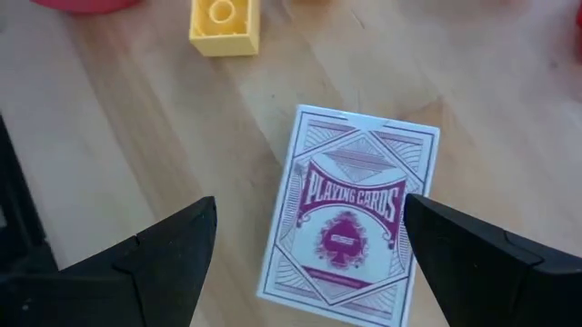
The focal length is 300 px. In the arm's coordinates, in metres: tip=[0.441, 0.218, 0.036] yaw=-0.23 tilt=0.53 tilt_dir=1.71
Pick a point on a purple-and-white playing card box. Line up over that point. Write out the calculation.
Purple-and-white playing card box: at (350, 213)
Going straight down, the gripper lands at: (324, 209)
Error right in the image: about 0.012 m
Error up in the image: about -0.001 m
Image right, in the arm's axes = (cos(yaw), sin(yaw)) = (cos(-0.23), sin(-0.23)) = (0.974, -0.228)
Image up, in the arm's axes = (-sin(yaw), cos(yaw)) = (0.228, 0.974)
Move = error right * image right + error up * image up = 0.012 * (0.974, -0.228) + (-0.001) * (0.228, 0.974) = (0.011, -0.004) m
Target = tip + move = (0.441, 0.218) + (0.011, -0.004) = (0.452, 0.214) m
Distance to move = sqrt(0.011^2 + (-0.004)^2) = 0.012 m
Lined up before moving (within 0.02 m)? 0.012 < 0.02, so yes
